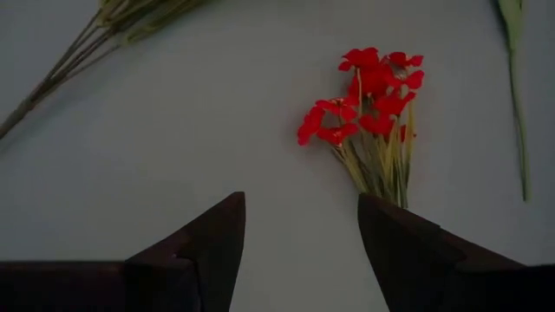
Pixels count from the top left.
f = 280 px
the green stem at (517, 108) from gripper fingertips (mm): 331
